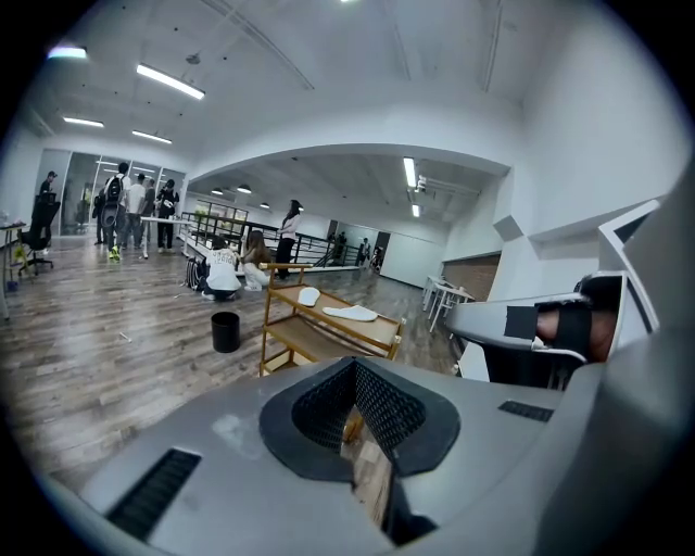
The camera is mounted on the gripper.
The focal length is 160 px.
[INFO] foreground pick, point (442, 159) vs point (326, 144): point (442, 159)
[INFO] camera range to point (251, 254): 2.12m
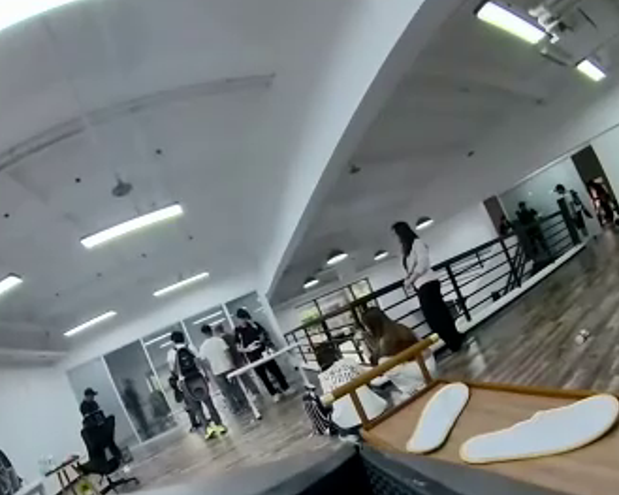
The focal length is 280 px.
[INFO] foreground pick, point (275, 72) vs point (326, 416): point (326, 416)
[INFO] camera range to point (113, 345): 5.26m
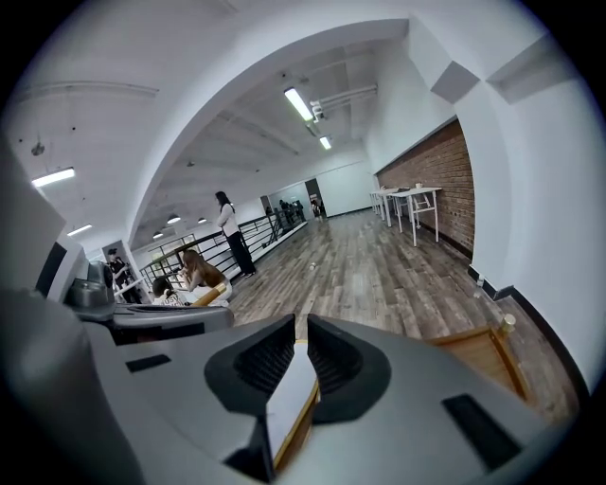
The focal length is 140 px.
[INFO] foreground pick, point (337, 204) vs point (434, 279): point (434, 279)
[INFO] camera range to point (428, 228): 2.00m
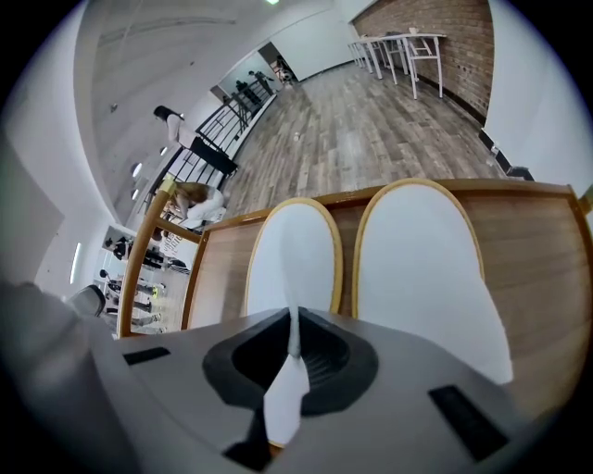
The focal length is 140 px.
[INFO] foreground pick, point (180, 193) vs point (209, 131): point (180, 193)
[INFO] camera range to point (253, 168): 1.89m
